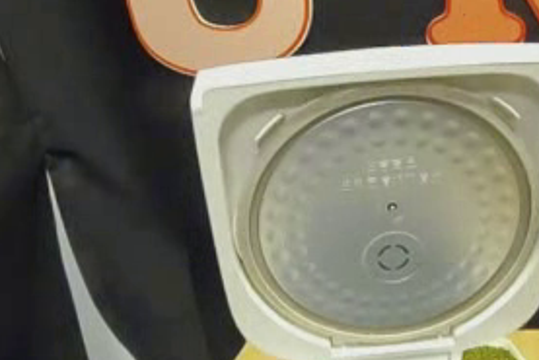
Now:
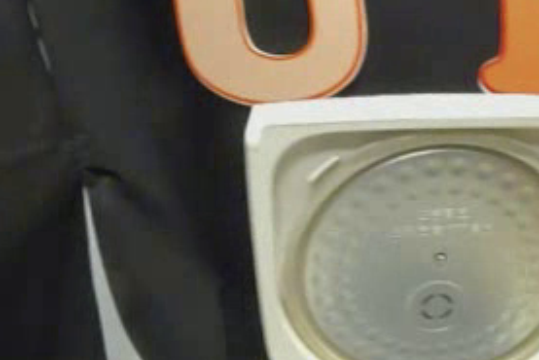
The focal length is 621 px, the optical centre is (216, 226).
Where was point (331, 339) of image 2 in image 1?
[292, 296]
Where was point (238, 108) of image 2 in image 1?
[187, 77]
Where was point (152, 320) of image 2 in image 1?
[124, 297]
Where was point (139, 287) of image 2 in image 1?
[108, 265]
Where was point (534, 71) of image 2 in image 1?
[479, 25]
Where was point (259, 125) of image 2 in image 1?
[203, 89]
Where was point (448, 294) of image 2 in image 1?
[404, 244]
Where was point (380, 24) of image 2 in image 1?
out of view
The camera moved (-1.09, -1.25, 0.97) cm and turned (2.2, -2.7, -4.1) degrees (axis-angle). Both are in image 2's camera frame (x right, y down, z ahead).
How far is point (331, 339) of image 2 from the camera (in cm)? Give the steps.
In image 1: (292, 296)
Lens distortion: too large to triangulate
Estimated depth ≈ 44.7 cm
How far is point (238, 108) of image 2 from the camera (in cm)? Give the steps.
In image 1: (187, 77)
Lens distortion: too large to triangulate
Estimated depth ≈ 92.3 cm
